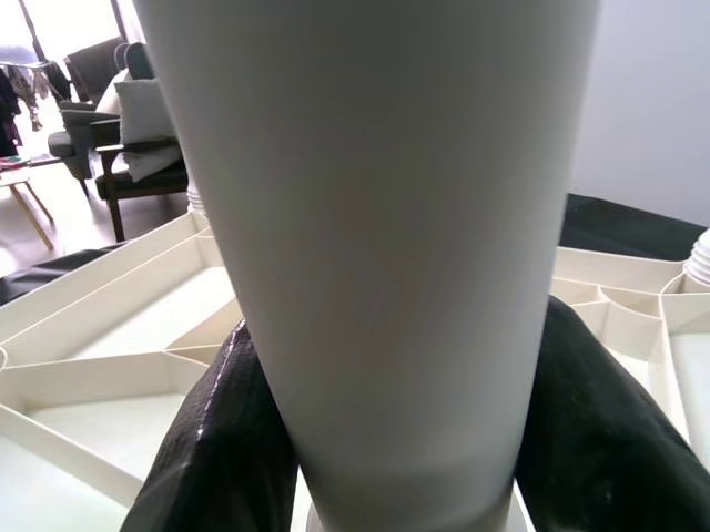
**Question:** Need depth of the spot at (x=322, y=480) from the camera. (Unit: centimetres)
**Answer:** 6.4 centimetres.

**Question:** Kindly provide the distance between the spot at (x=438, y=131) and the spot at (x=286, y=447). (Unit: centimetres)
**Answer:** roughly 4.7 centimetres

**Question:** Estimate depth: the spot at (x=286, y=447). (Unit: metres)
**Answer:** I'd estimate 0.063 metres.

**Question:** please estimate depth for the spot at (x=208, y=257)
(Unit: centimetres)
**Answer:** It's 47.0 centimetres away.

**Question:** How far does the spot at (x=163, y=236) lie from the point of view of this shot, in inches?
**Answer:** Somewhere near 17.3 inches.

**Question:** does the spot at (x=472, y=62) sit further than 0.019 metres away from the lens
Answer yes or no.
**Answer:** Yes

